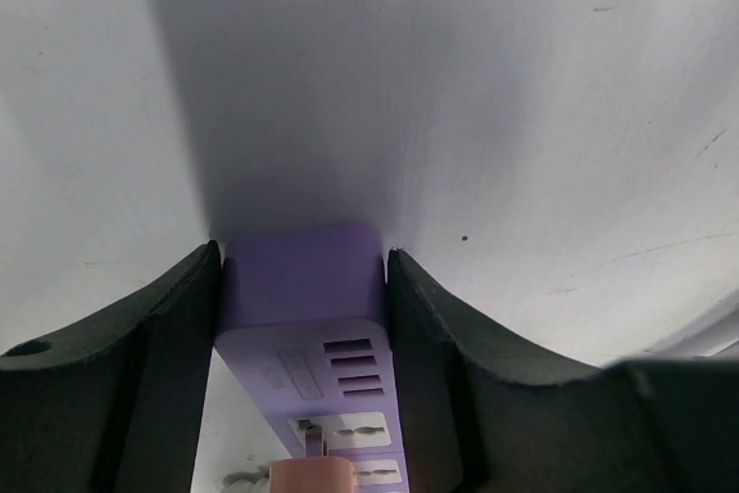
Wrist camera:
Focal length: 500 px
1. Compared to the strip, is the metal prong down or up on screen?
Down.
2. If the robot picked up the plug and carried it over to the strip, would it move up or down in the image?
Up.
